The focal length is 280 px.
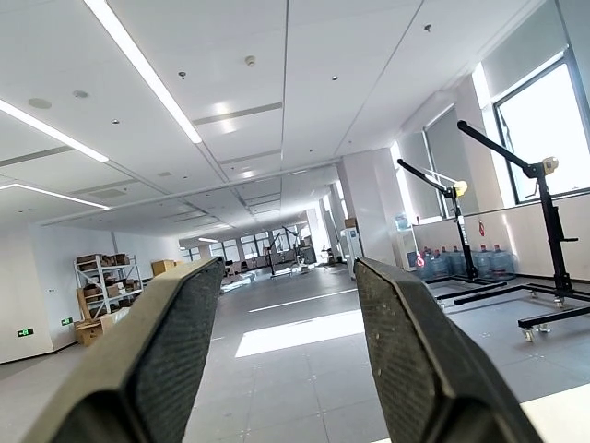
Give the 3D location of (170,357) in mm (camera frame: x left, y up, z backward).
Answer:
(28, -26, -64)

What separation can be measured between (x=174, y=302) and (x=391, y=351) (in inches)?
2.15

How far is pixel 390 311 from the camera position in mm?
71

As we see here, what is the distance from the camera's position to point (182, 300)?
0.067m

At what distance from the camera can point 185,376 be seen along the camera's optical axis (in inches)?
2.75

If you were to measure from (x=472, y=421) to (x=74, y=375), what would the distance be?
7.2cm

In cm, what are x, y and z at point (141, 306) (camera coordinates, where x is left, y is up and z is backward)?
(3.4, -1.5, -6.3)

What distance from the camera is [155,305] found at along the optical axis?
0.206 feet

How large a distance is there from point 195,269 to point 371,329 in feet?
0.179

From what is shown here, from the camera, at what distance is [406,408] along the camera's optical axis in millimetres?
68

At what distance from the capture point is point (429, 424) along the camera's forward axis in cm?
6.0

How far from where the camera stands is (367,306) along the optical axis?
87 millimetres

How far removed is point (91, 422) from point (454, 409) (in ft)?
0.213

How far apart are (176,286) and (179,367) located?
1.9 cm

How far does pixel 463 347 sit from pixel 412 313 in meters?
0.012

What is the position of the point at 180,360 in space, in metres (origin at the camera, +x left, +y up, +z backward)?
(0.027, -0.028, -0.067)

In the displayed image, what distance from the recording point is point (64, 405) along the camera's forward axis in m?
0.040

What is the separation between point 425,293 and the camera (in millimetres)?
68
